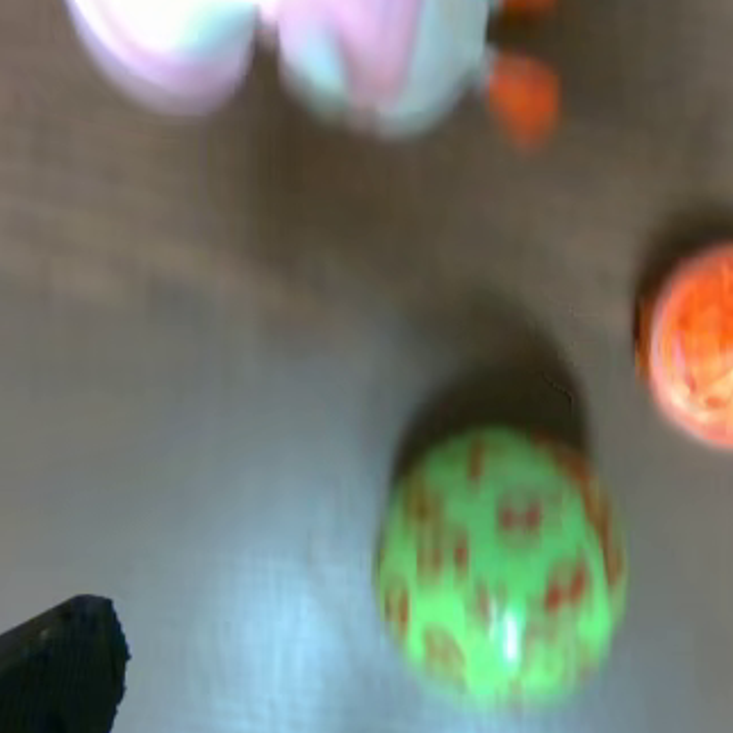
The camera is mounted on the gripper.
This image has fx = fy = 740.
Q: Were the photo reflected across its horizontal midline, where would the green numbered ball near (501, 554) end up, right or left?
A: Right
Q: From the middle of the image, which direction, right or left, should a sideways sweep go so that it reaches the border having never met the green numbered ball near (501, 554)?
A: Left
